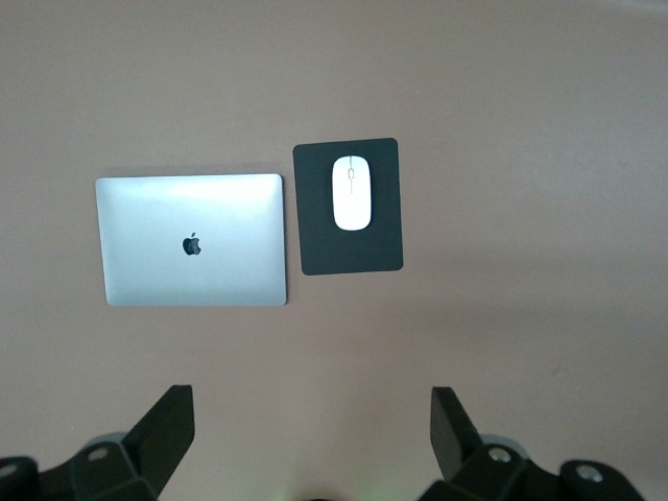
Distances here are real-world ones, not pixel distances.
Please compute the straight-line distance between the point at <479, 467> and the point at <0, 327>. 86.2 cm
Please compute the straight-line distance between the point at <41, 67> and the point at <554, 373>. 96.7 cm
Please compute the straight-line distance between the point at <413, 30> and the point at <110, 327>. 68.9 cm
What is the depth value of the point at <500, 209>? 63.6 cm
